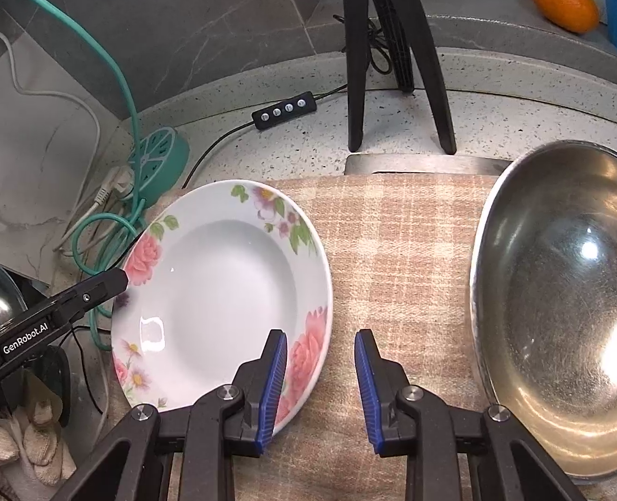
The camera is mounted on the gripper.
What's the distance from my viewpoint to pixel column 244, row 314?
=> 18.5 centimeters
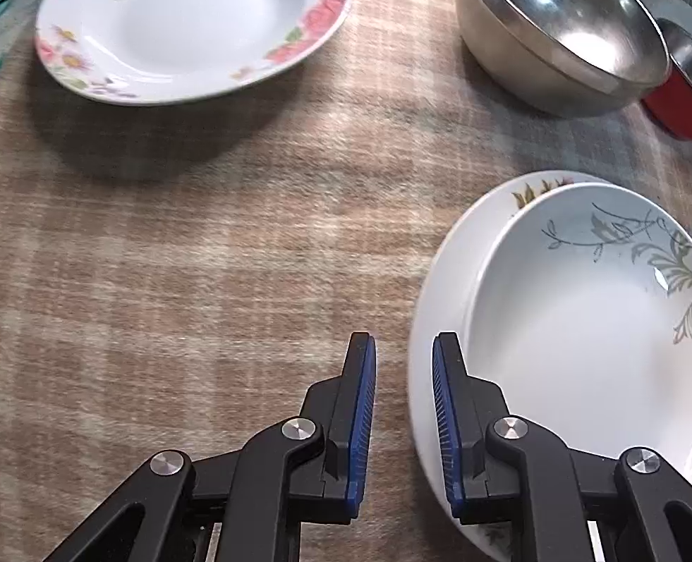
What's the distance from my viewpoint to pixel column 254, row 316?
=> 17.9 centimeters
